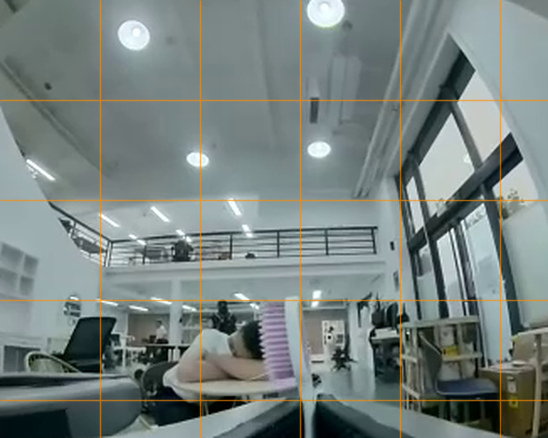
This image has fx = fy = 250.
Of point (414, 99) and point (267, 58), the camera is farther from point (267, 58).
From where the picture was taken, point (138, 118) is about 5.5 m away.
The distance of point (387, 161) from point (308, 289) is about 3.5 m.
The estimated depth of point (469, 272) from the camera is 2.8 m.
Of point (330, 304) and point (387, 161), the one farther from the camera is point (330, 304).
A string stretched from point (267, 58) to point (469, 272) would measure 4.8 m.
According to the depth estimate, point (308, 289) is 6.0 m from the camera.
